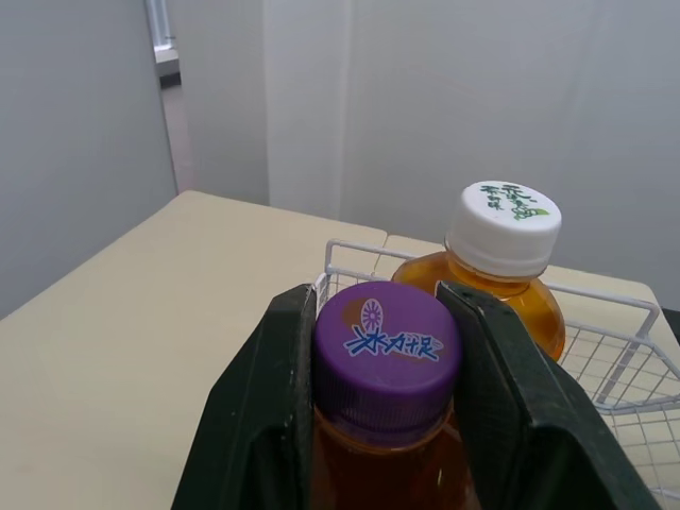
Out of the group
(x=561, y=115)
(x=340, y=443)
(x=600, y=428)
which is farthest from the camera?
(x=561, y=115)

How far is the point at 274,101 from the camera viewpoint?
2.389 feet

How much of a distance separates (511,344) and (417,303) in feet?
0.081

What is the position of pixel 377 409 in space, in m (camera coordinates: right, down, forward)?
(0.006, 0.027, 0.074)

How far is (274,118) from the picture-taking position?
29.23 inches

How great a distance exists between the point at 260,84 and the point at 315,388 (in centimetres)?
70.7

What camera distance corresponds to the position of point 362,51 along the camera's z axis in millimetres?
838

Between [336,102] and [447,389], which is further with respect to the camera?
[336,102]

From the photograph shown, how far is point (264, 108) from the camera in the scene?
0.720 metres

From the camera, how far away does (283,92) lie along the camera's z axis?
29.09 inches

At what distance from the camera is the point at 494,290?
0.331 ft

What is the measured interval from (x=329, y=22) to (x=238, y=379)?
858 millimetres

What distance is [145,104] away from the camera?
729 mm

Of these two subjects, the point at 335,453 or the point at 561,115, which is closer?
the point at 335,453

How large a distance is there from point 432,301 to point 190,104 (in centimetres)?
80.3

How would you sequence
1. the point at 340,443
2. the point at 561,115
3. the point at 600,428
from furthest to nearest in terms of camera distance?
the point at 561,115
the point at 340,443
the point at 600,428

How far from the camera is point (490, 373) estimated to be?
6.8 centimetres

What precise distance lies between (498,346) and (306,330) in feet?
0.110

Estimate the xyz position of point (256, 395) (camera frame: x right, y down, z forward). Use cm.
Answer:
(-1.3, 2.1, 6.2)

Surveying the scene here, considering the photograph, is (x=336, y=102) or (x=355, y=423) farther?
(x=336, y=102)

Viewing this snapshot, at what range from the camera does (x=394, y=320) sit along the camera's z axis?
85 millimetres

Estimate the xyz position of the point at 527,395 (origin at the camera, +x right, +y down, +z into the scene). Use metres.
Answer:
(0.027, 0.020, 0.060)

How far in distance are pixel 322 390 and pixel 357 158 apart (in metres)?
0.911
